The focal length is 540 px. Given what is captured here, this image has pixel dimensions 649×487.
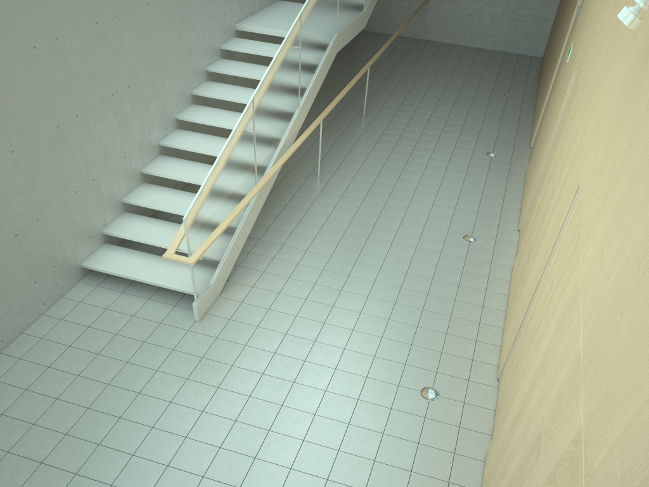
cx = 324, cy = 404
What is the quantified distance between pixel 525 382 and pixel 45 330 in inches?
183

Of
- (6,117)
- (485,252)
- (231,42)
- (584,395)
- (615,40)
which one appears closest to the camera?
(584,395)

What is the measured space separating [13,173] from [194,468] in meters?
3.15

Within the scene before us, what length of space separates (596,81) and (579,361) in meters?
3.08

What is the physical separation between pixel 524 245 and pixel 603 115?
100 inches

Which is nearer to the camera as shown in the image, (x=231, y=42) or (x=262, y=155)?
(x=262, y=155)

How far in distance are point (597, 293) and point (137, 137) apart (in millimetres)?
5857

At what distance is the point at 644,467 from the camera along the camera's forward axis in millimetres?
1585

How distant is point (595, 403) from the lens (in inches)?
86.0

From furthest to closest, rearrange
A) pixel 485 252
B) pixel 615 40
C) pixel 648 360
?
pixel 485 252
pixel 615 40
pixel 648 360

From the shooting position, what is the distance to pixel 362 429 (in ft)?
15.9

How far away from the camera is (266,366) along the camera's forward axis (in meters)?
5.34

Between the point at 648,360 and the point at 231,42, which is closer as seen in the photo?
the point at 648,360

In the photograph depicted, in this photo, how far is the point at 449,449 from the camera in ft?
15.6

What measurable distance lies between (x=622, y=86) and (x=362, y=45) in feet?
39.2

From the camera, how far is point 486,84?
11.6 metres

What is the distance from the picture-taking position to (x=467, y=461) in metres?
4.68

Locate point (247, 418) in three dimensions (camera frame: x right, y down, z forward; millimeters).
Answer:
(-697, 121, 4871)

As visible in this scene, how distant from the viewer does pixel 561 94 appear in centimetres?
669

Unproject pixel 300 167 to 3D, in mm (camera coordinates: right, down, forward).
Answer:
(-370, -3702, 8392)

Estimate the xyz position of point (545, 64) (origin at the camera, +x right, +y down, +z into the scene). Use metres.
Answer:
(4.69, -7.22, 11.43)

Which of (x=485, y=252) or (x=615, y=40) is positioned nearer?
(x=615, y=40)

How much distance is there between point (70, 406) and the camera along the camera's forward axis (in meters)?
4.85
